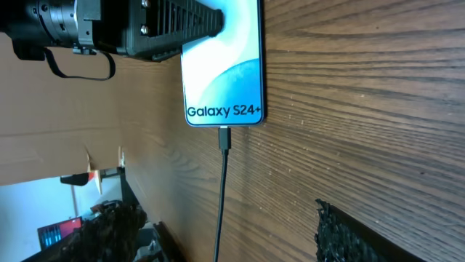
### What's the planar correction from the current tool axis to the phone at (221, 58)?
left 0.009 m; up 0.041 m

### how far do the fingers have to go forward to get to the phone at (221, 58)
0.149 m

